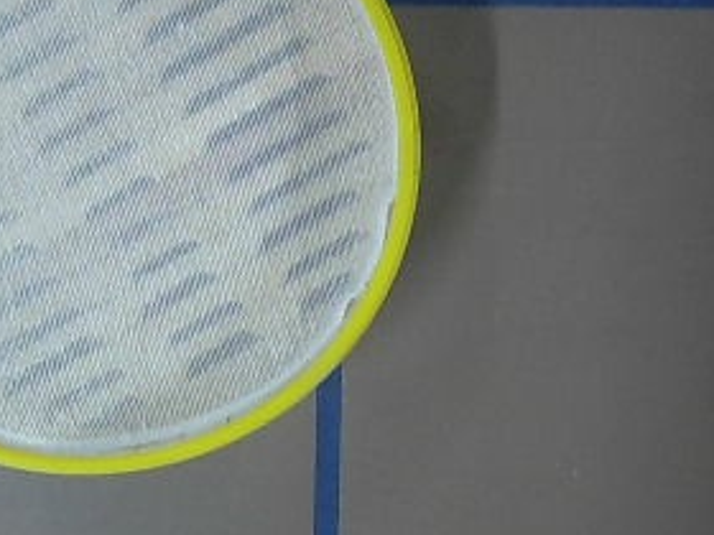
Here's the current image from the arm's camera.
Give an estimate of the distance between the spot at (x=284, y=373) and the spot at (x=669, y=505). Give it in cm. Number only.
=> 17.6
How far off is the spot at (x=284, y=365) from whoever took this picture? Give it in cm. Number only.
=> 42.7
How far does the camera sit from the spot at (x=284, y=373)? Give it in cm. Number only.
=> 41.6
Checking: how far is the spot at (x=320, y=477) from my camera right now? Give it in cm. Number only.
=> 47.2
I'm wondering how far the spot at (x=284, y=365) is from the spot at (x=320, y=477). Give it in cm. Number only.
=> 6.7
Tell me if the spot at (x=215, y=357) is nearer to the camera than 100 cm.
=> yes
